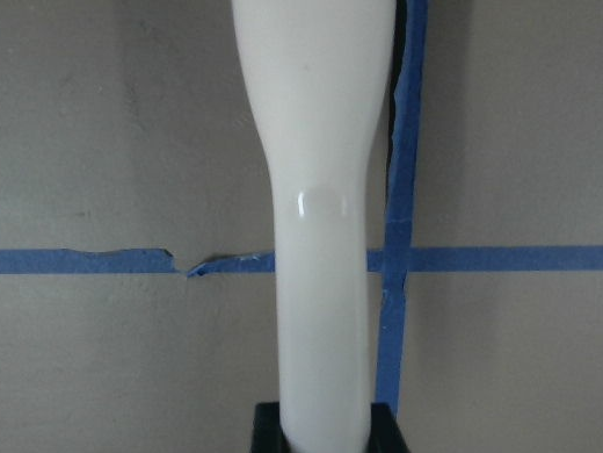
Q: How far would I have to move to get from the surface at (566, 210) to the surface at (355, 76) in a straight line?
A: 11.5cm
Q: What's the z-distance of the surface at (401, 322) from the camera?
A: 21.0cm
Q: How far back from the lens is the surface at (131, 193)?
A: 19.1cm
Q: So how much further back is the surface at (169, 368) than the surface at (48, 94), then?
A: 3.6cm
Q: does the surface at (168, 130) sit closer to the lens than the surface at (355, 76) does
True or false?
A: false
